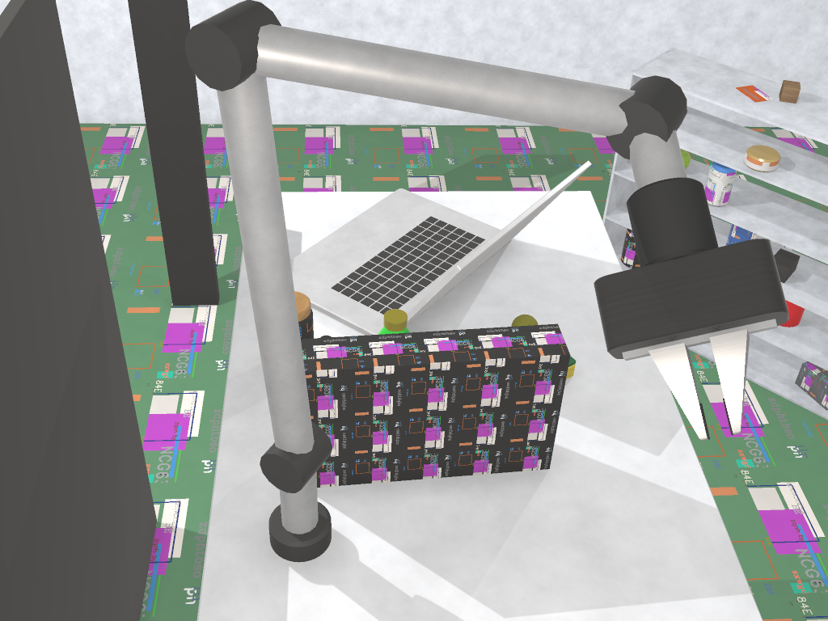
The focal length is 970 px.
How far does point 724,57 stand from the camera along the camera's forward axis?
3771mm

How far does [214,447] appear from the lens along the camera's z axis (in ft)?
8.069

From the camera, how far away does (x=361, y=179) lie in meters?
3.524

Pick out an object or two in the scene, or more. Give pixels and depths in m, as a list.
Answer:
- box (436,402): 1.126 m

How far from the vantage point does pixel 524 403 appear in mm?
1147

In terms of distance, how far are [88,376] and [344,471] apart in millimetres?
687

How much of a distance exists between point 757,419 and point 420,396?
176.9cm

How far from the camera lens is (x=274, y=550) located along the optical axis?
3.628 feet

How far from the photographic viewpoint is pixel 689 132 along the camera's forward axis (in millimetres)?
2609

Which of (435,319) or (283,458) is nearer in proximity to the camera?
(283,458)

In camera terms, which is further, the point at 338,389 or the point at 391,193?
the point at 391,193

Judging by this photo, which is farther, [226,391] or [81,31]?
[81,31]

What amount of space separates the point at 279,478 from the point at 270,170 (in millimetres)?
360

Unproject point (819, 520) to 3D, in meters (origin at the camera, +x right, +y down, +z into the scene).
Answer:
(0.983, 0.509, 2.348)

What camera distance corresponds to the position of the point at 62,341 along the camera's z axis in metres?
1.514

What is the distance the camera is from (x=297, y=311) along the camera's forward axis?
1279mm

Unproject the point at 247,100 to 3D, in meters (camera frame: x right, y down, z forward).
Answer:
(-0.134, -0.169, 0.780)

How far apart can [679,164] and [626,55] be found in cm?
311.9
